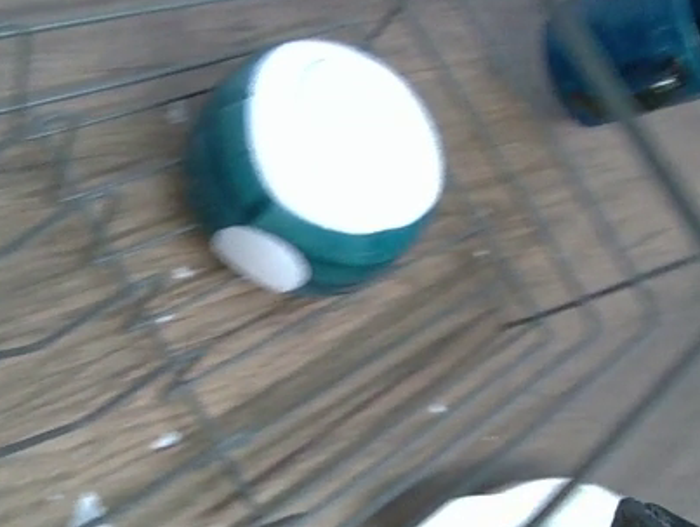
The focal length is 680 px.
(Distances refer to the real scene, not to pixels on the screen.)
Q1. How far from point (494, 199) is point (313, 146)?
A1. 19.5 cm.

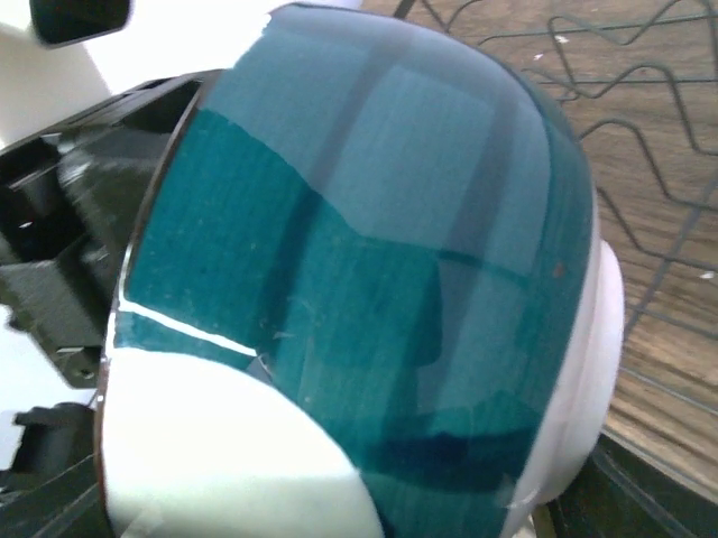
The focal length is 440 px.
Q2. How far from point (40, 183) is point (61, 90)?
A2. 4.1 cm.

